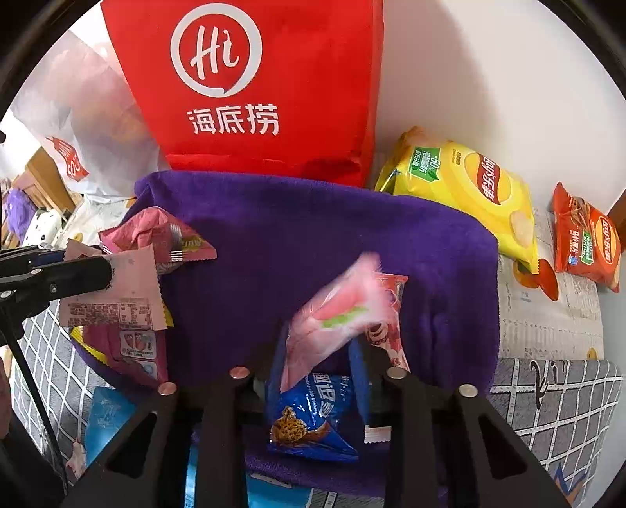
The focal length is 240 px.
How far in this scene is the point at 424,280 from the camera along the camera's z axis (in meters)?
0.170

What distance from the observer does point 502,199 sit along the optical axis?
0.179m

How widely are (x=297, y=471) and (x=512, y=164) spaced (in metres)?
0.370

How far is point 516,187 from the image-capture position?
184 millimetres

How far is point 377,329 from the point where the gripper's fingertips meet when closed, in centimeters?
3.5

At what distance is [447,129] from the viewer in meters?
0.214

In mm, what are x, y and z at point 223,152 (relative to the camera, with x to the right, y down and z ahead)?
(-88, -106, 196)

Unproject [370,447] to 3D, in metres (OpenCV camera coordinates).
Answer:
(0.031, 0.107, 0.111)

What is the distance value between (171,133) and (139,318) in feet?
0.616

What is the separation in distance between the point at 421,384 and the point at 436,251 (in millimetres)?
128

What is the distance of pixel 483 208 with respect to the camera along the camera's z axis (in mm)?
176

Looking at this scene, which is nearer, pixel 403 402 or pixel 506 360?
pixel 403 402

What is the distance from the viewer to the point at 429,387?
0.232 feet

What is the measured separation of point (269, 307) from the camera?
173mm

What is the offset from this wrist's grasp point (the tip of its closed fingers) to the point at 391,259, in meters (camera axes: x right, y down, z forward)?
(0.057, -0.041, 0.056)

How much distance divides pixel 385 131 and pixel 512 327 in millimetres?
244

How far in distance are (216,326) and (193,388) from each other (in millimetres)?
100

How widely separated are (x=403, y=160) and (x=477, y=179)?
7.9 cm

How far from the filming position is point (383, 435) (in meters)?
0.107

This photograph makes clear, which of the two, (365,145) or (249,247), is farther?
(249,247)

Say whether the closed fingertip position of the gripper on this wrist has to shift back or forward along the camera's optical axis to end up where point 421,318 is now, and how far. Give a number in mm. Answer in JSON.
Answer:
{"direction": "forward", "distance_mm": 27}

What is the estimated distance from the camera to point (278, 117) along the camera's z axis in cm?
15.2

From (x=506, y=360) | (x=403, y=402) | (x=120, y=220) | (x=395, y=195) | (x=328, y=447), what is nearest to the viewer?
(x=403, y=402)

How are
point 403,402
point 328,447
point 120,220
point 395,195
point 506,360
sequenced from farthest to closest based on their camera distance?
1. point 120,220
2. point 395,195
3. point 506,360
4. point 328,447
5. point 403,402

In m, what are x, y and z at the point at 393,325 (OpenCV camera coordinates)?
(0.044, 0.035, 0.135)

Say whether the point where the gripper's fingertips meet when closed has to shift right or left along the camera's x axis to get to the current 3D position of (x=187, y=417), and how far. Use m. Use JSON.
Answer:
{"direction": "left", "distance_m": 0.045}

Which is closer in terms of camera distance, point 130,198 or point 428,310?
point 428,310
